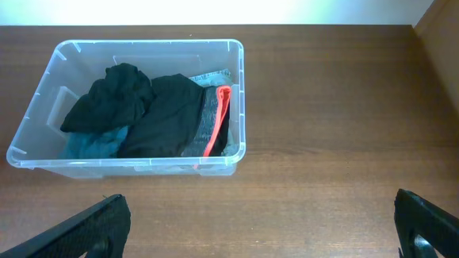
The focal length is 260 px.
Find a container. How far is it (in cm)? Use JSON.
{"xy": [191, 58], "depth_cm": 58.3}
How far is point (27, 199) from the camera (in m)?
0.505
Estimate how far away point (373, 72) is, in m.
0.705
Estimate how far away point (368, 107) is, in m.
0.645
